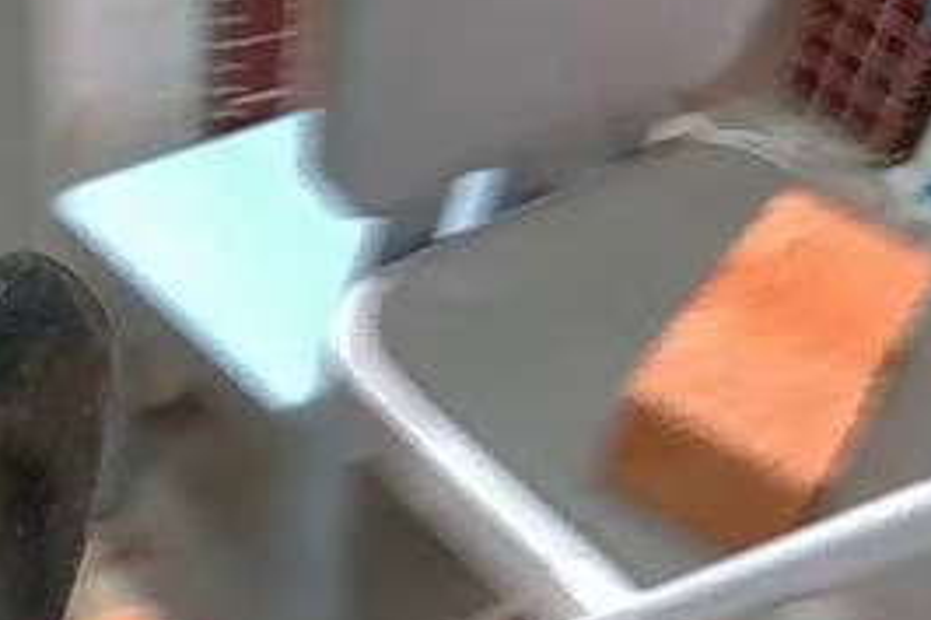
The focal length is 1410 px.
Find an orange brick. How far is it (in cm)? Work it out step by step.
Position in the image: (754, 394)
Opposite edges: (678, 318), (862, 419)
Size in the image = √((862 − 678)² + (419 − 318)²) = 210 px
Actual size ≈ 9.6 cm
Depth = focal length × actual size / size in the image = 1410 × 9.6 / 210 = 64.5 cm
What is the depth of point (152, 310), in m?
0.897
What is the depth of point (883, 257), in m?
0.751
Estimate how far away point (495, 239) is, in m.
0.787
